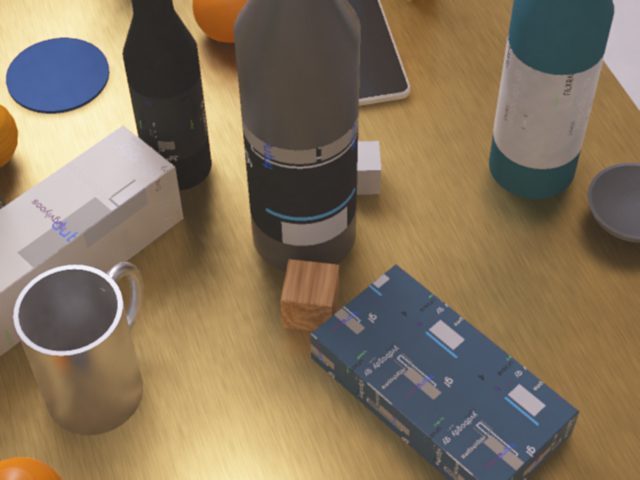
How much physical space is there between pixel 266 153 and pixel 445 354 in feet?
0.66

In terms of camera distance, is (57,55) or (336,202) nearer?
(336,202)

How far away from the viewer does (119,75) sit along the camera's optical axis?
1135mm

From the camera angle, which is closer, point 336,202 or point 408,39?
point 336,202

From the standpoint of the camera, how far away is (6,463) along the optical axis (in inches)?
32.64

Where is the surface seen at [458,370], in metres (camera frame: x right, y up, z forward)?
(0.103, -0.097, 0.895)

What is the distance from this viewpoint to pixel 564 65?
2.993 feet

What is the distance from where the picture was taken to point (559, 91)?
0.94 m

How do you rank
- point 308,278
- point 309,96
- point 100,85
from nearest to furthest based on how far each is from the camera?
1. point 309,96
2. point 308,278
3. point 100,85

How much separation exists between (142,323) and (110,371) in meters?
0.12

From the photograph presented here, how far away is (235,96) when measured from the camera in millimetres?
1117

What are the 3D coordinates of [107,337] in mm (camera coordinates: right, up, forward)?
(-145, -67, 826)

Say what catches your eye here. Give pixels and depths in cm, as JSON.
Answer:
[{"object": "box", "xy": [441, 383], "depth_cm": 88.9}, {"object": "mug", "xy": [75, 321], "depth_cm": 91.2}]

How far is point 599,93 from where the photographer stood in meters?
1.11

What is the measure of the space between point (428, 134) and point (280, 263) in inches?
7.81

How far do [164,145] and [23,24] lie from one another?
0.27 metres

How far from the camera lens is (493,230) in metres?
1.02

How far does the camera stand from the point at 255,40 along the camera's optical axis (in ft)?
2.66
